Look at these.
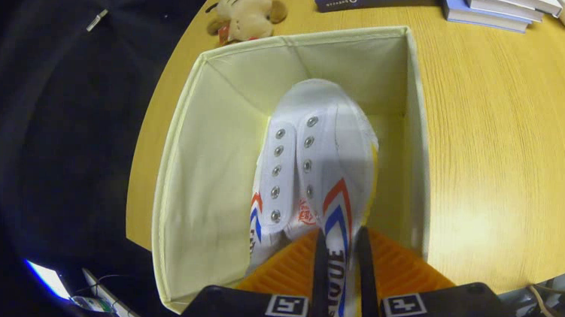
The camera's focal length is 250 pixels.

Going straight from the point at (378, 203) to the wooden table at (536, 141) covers 240 millimetres.
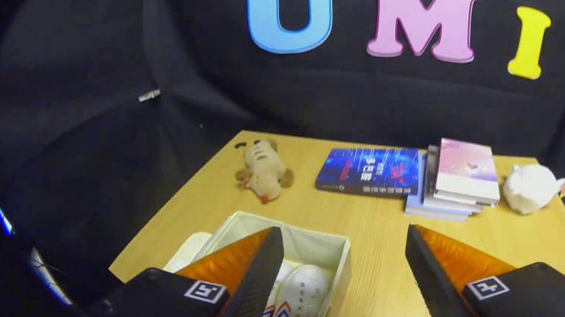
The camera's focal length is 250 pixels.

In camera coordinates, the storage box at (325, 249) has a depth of 350 millimetres.
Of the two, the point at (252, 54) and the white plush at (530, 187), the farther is the point at (252, 54).
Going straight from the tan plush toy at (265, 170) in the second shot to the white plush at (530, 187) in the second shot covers 704 millimetres.
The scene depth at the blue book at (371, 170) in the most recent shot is 614 millimetres.
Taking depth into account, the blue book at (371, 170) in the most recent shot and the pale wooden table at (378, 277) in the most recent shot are 320 millimetres apart.
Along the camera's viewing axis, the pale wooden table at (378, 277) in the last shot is 403 millimetres out.
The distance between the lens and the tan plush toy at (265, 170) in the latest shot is 677 millimetres.
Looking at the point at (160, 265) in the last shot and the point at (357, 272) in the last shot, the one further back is the point at (160, 265) in the last shot.
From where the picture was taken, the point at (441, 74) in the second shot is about 635 millimetres away.
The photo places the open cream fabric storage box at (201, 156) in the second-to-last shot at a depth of 225 millimetres.
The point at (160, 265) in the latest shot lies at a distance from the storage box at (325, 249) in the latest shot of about 427 millimetres.
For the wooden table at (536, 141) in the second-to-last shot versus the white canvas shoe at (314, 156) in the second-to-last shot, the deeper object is the wooden table.
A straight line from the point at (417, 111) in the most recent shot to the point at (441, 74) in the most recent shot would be 175 millimetres long.
